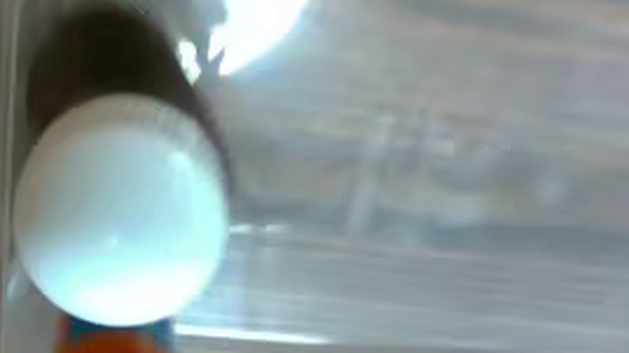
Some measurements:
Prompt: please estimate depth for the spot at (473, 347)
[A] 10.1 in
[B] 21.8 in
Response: [A]

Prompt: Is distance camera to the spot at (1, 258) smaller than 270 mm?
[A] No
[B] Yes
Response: [B]

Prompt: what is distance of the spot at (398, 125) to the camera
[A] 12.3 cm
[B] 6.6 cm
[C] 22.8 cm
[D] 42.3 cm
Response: [C]

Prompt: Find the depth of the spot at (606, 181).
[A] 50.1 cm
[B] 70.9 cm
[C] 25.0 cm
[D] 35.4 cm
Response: [C]

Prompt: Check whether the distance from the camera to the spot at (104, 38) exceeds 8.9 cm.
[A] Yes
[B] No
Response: [A]

